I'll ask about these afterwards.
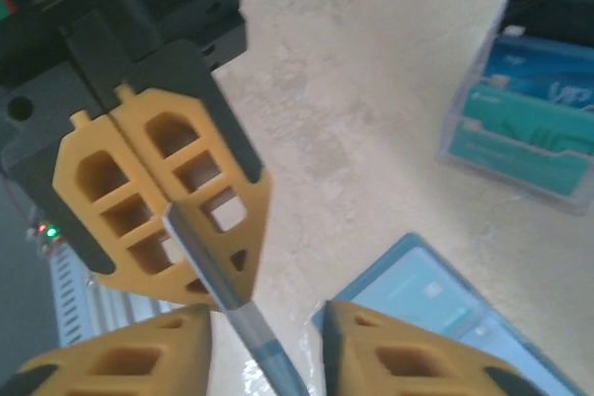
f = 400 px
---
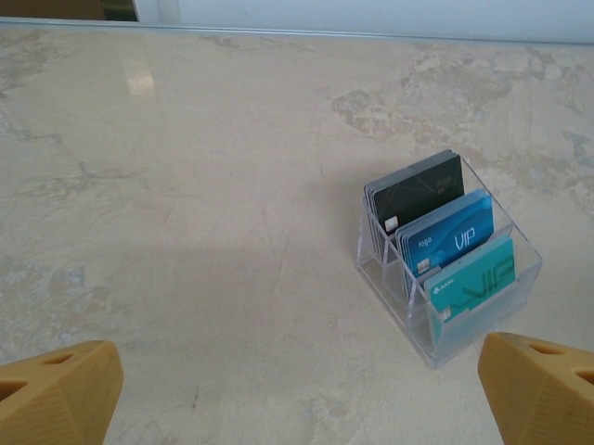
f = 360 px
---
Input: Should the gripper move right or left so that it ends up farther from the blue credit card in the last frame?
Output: left
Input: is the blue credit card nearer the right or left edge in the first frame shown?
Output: right
